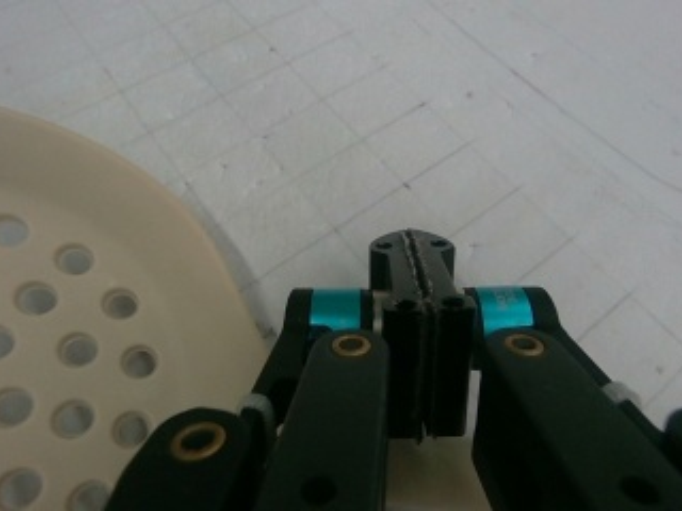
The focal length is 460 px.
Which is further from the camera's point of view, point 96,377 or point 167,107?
point 167,107

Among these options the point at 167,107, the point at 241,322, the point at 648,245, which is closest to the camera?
the point at 241,322

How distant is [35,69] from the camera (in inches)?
5.78

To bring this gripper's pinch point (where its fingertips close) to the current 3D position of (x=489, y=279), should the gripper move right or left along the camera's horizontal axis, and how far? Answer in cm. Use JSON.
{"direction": "right", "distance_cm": 2.3}

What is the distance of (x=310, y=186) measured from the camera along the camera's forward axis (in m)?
0.126

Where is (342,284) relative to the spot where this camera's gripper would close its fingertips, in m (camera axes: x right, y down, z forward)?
(-0.013, 0.001, 0.001)

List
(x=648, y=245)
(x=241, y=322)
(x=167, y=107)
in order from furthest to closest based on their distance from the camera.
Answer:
1. (x=167, y=107)
2. (x=648, y=245)
3. (x=241, y=322)

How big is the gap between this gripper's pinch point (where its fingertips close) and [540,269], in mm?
36

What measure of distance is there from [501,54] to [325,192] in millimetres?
78

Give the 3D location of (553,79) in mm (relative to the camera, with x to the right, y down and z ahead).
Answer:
(67, -55, 142)

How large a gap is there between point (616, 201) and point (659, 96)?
45 millimetres

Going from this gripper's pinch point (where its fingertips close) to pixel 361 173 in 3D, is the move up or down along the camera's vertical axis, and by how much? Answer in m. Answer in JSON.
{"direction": "up", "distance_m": 0.029}

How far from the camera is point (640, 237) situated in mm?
117

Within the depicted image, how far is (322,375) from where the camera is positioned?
63 mm

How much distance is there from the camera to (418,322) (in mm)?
73

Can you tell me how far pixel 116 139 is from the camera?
0.134 meters

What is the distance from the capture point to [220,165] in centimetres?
12.9

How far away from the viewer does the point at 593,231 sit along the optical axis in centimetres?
11.8

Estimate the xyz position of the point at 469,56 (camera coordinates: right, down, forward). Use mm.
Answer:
(42, -64, 147)

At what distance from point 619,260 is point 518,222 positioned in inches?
1.04

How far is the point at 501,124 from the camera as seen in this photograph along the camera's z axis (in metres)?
0.134

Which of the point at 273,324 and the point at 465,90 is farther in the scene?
the point at 465,90

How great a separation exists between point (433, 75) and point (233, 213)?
7.6 cm

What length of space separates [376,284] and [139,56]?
0.114 m

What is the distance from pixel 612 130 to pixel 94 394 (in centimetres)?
15.3

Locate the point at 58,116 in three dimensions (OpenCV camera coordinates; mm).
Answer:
(-82, -41, 138)

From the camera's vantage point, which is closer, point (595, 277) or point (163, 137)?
point (595, 277)
